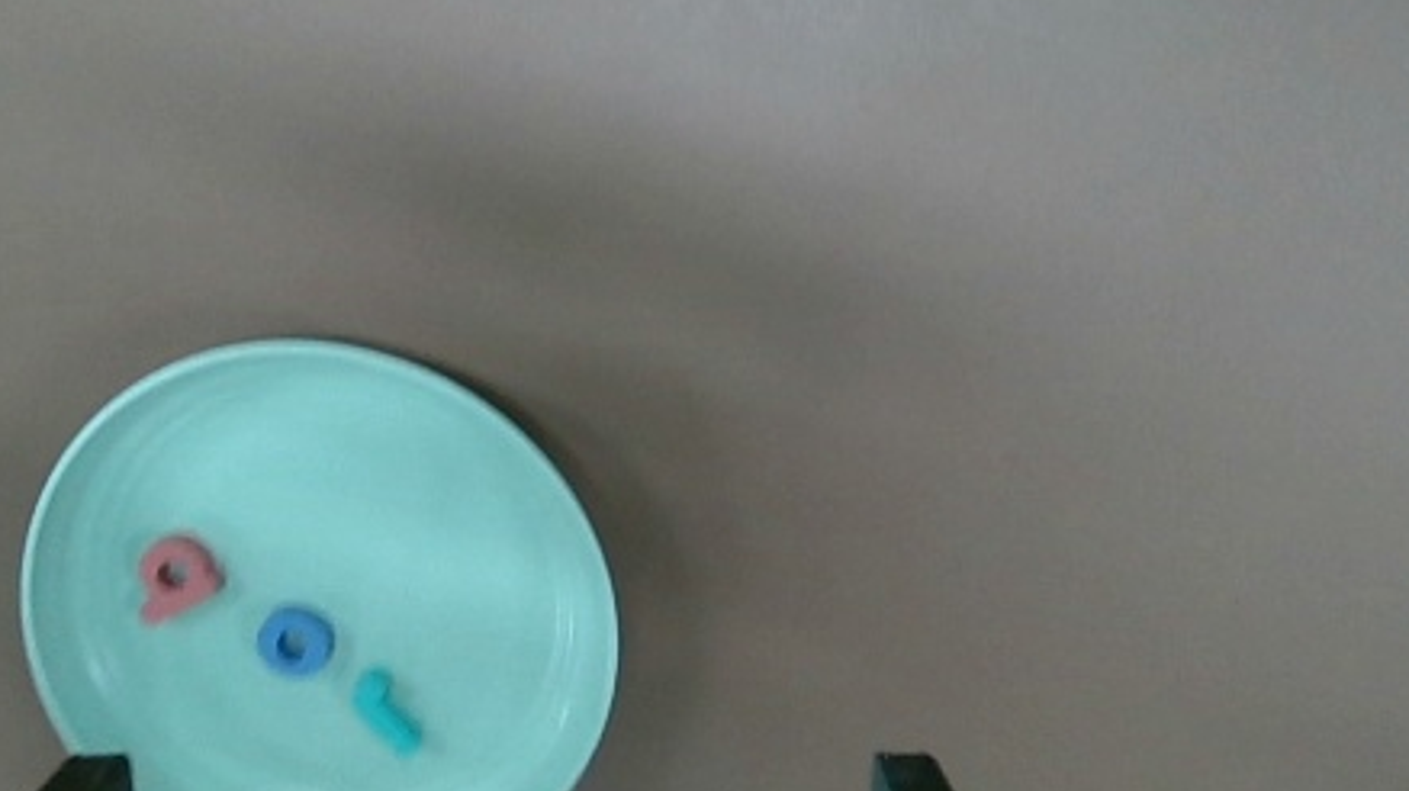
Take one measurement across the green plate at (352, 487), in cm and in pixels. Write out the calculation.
Real size ≈ 19.8 cm
Opposite edges: (24, 618), (616, 618)
Size in the image = 616 − 24 = 592 px
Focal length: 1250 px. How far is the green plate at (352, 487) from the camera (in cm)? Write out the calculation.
Depth = focal length × real size / size in the image = 1250 × 19.8 / 592 = 41.8 cm
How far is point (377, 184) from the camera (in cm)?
39.9
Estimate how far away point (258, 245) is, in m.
0.406
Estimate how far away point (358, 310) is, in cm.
40.9
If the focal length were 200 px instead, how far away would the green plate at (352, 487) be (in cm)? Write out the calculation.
Depth = focal length × real size / size in the image = 200 × 19.8 / 592 = 6.7 cm
